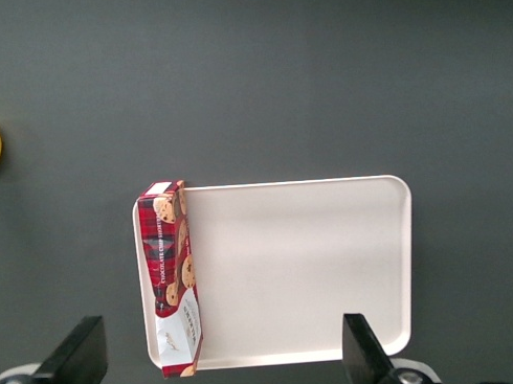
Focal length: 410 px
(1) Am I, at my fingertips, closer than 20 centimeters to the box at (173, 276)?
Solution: no
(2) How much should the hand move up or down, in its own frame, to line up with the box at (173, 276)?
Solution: down by 9.7 centimeters
